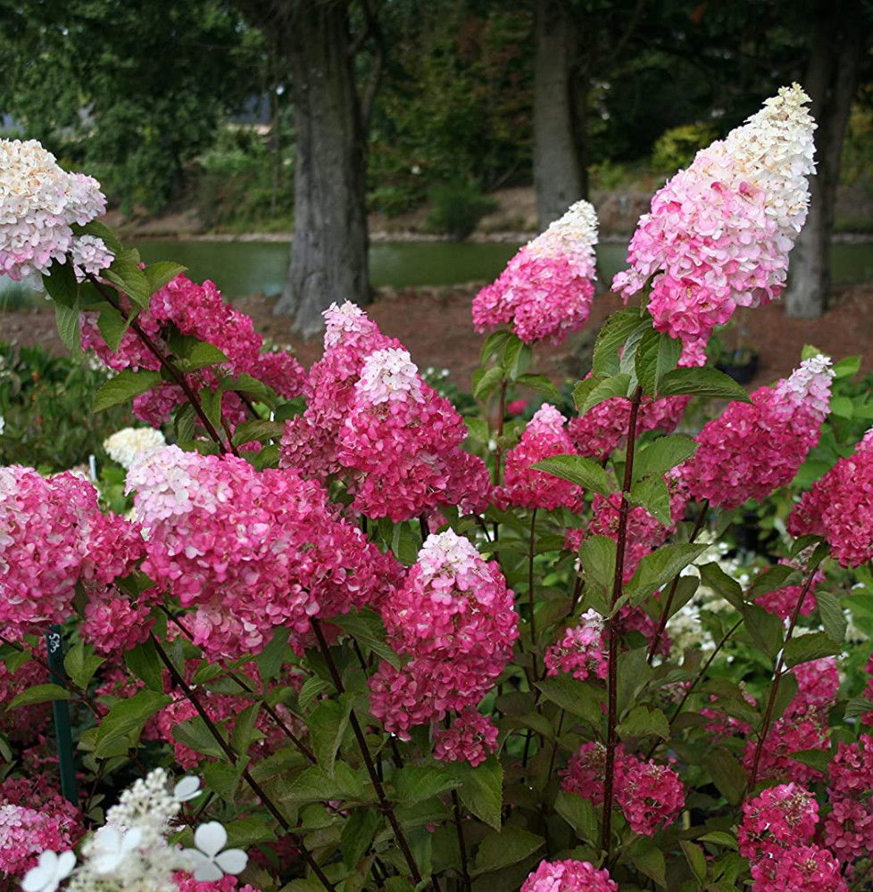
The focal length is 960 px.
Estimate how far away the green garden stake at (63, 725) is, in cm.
164.9
